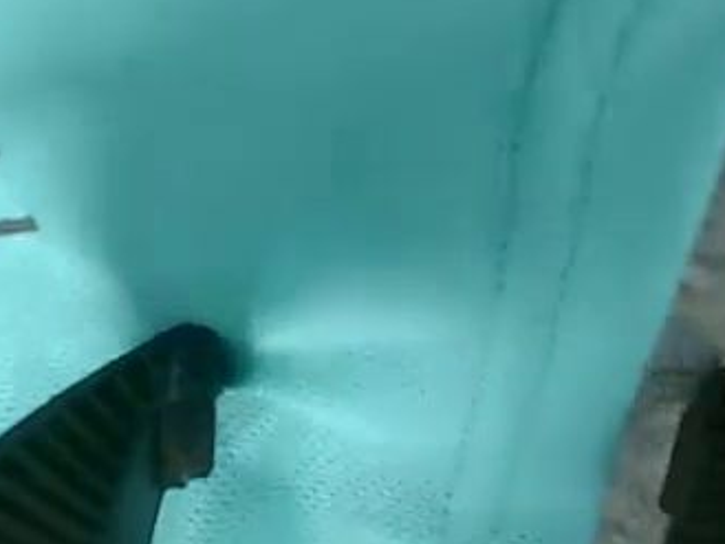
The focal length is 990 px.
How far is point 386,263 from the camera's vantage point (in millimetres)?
106

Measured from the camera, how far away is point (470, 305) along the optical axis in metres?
0.110

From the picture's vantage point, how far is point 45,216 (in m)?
0.103

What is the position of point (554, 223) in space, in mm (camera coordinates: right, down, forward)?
(19, -5, 103)

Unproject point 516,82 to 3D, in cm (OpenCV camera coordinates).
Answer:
(1.4, -1.8, 9.4)

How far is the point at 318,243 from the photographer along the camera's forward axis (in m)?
0.105

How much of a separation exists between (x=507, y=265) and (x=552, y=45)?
0.025m

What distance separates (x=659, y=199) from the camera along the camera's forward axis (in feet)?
0.333

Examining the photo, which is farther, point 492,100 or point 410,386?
point 410,386

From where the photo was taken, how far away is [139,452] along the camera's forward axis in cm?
10.7

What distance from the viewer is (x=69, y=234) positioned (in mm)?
104

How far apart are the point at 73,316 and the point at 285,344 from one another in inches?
0.95

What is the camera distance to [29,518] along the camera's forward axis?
0.093m

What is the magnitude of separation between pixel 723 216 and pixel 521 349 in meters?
0.025

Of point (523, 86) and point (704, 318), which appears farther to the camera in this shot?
point (704, 318)

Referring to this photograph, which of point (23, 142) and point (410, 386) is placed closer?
point (23, 142)

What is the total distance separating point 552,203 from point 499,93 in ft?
0.044

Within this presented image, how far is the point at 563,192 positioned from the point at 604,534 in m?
0.058

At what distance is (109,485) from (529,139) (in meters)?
0.053

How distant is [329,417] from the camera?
0.120 m

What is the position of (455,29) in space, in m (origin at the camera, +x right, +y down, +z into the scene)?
(0.008, -0.022, 0.090)
